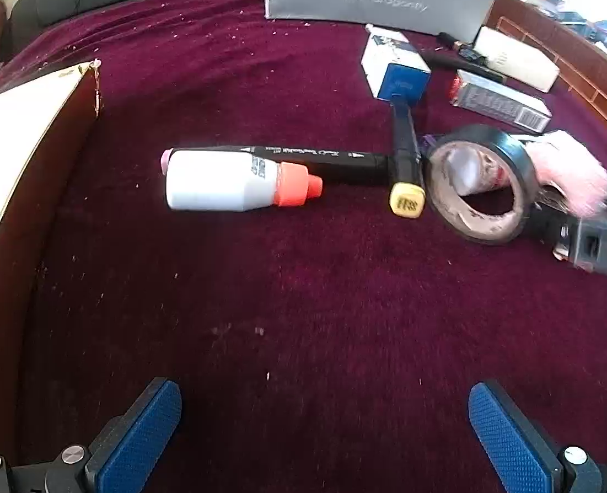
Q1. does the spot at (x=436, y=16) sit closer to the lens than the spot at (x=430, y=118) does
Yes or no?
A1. No

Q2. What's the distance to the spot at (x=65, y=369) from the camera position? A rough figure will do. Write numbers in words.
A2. Ten centimetres

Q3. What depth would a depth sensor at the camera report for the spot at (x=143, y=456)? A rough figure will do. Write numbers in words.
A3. Seven centimetres

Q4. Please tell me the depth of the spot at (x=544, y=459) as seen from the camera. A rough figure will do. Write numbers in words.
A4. Five centimetres

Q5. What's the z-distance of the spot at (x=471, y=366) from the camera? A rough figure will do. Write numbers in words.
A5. Eleven centimetres

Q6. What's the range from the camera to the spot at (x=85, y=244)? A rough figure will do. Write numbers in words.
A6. Thirteen centimetres

